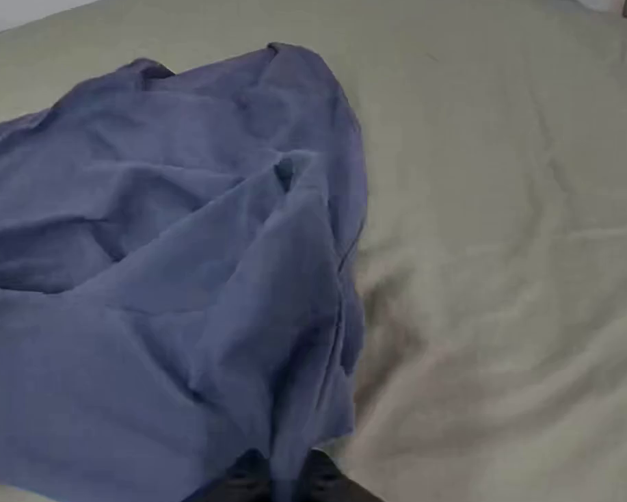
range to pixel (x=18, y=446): 0.152 meters
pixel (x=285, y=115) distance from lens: 0.269 meters
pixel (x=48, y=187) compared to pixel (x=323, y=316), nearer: pixel (x=323, y=316)
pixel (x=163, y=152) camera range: 0.249 meters
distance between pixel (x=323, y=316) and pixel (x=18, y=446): 0.184 meters
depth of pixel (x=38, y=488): 0.146 meters
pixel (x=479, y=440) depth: 0.173 meters
